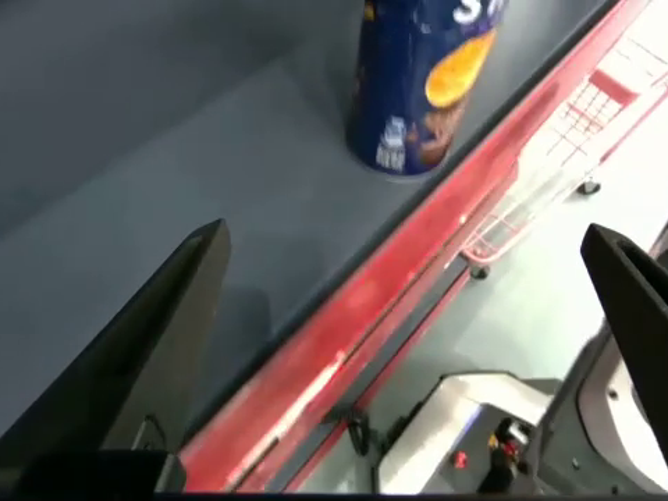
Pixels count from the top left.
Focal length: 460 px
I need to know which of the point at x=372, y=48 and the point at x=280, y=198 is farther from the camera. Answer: The point at x=280, y=198.
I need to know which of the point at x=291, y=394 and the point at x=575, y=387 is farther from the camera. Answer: The point at x=575, y=387.
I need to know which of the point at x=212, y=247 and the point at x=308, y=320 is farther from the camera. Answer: The point at x=308, y=320.
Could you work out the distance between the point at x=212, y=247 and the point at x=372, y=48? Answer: 14.4 centimetres.
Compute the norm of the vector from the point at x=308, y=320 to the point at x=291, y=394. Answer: 4.0 centimetres.
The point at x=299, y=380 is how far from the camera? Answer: 24.0 centimetres.
